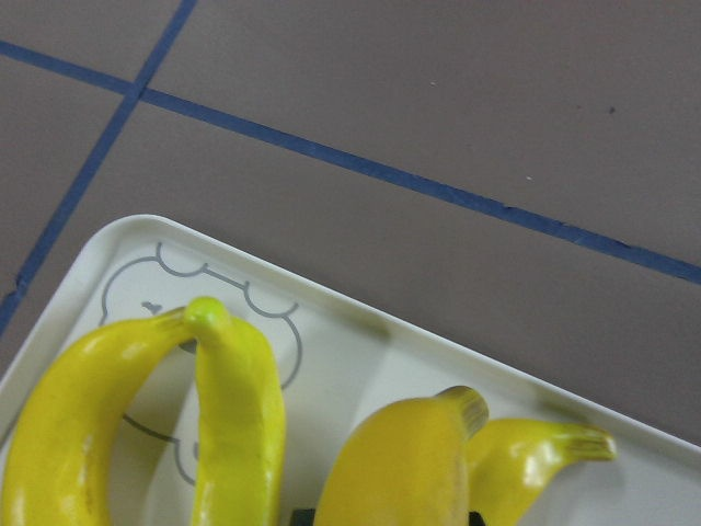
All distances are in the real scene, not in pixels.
> What's the spatial distance between point (616, 396) and point (301, 308)? A rough figure will do.
16 centimetres
> Estimate depth: point (651, 270). A rough figure will do.
27 centimetres
> I'd like the distance from the camera to point (638, 409). A rough figure will do.
25 centimetres
> Can you estimate how far point (678, 204) is from point (638, 409)? A rough figure will do.
12 centimetres
> What's the camera depth reading for point (95, 27)? A rough figure will do.
34 centimetres
> Please report the distance between the lens and point (678, 204). A rough figure will do.
28 centimetres
> How far away from the viewer does point (301, 308) sit? A rough figure will do.
27 centimetres
